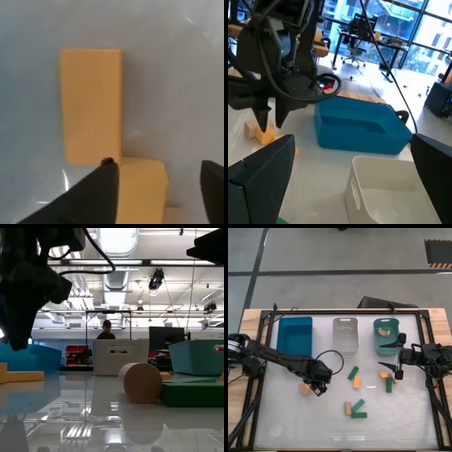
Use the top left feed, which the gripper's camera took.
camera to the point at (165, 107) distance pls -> 16.7cm
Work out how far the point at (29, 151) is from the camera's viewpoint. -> 18.1cm
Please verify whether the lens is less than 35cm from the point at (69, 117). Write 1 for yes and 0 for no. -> 1
